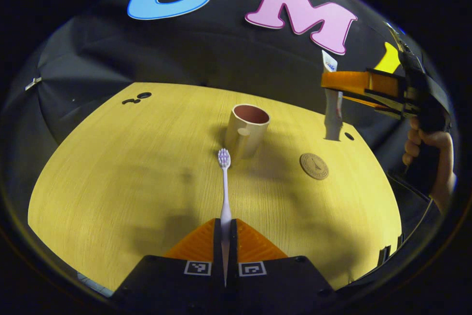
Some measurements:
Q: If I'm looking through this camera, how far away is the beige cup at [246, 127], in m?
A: Seen from the camera, the beige cup at [246, 127] lies at a depth of 0.261 m.
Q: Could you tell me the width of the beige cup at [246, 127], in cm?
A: The width across the beige cup at [246, 127] works out to 7.1 cm.
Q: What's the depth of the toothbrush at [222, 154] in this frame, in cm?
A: In this image, the depth of the toothbrush at [222, 154] is roughly 17.3 cm.
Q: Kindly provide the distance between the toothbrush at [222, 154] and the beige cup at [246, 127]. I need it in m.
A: The distance separating the toothbrush at [222, 154] and the beige cup at [246, 127] is roughly 0.110 m.
